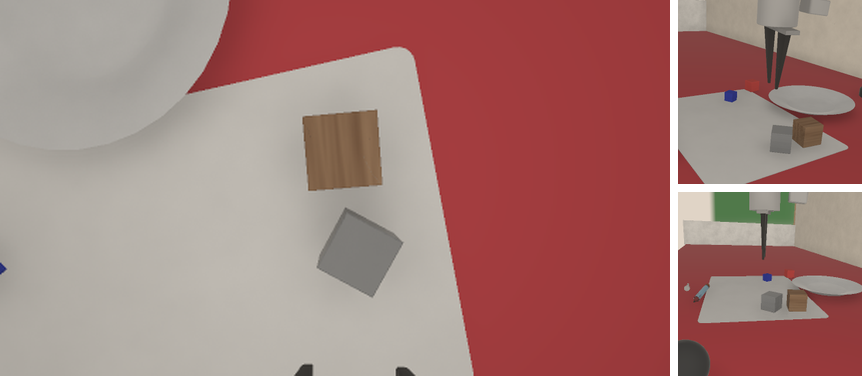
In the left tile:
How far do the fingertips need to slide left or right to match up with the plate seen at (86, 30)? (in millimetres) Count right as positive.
-156
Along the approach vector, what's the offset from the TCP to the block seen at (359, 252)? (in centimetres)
7.6
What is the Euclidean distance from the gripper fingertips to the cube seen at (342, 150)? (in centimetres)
10.4
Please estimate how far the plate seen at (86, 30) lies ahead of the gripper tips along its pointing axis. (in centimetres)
11.2
